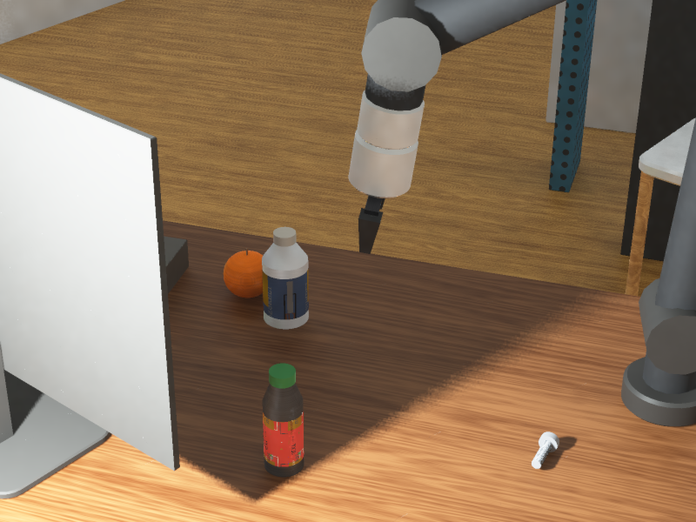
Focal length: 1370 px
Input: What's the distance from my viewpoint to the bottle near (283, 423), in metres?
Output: 1.52
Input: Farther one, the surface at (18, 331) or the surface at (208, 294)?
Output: surface at (208, 294)
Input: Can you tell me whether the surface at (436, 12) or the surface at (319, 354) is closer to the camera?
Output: surface at (436, 12)
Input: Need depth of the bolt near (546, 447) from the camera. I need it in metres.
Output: 1.59
